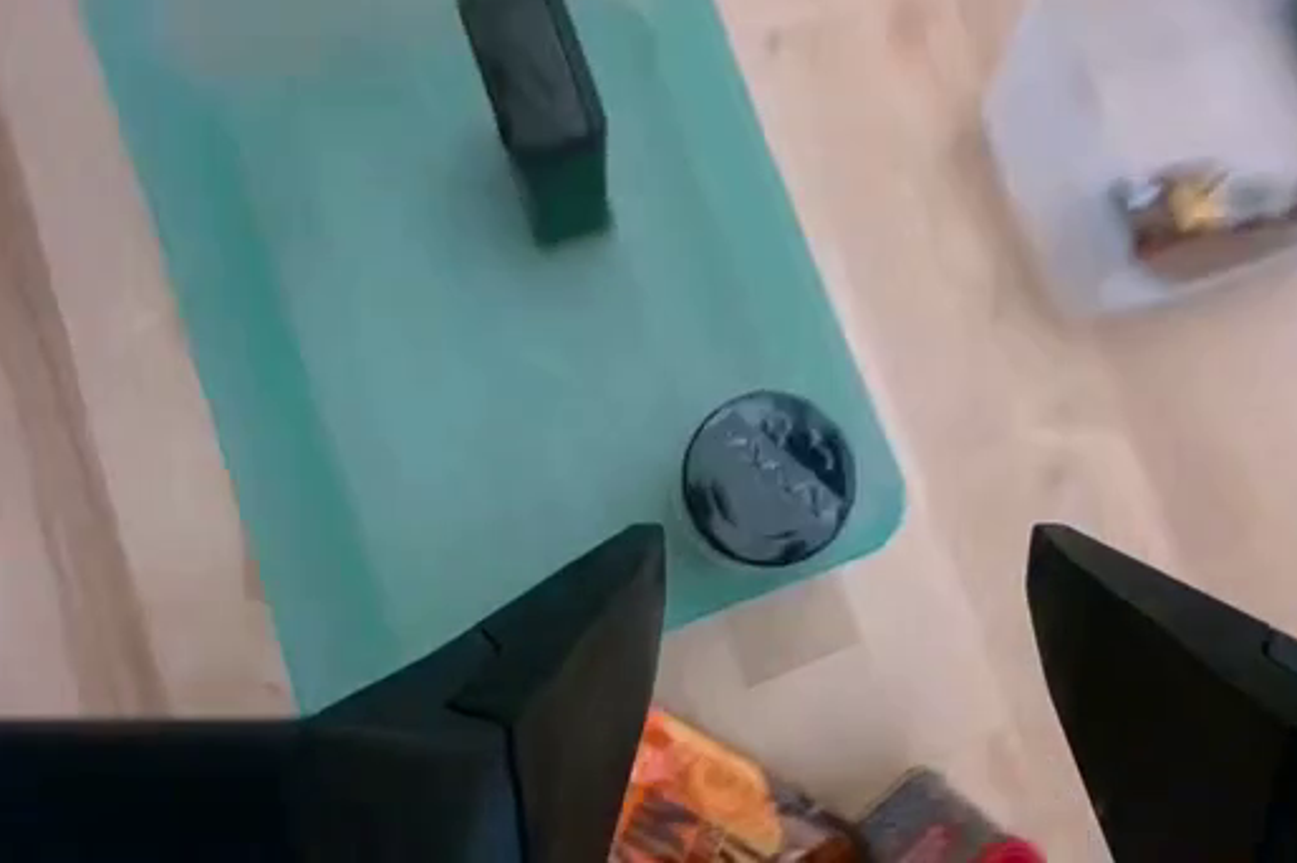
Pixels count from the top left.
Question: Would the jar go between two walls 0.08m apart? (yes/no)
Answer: Yes.

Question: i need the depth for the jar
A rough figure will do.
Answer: 0.20m.

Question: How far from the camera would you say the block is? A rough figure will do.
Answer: 0.24m.

